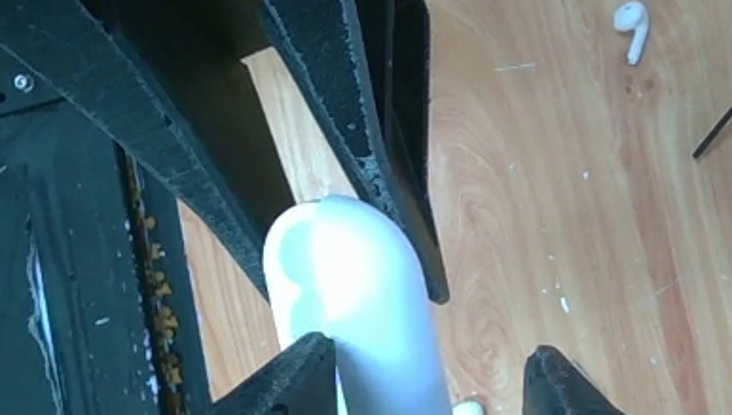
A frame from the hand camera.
1. Is it the case that the surface at column 73, row 203 lies farther from the camera than the surface at column 679, row 52?
yes
2. Is it the case that the surface at column 501, row 385 lies farther from the camera than the surface at column 143, row 152?
yes
3. Is it the case that the surface at column 23, row 379 lies farther from the camera than the surface at column 607, row 288?
yes
4. Quick one: depth of the surface at column 14, row 112?
534 millimetres
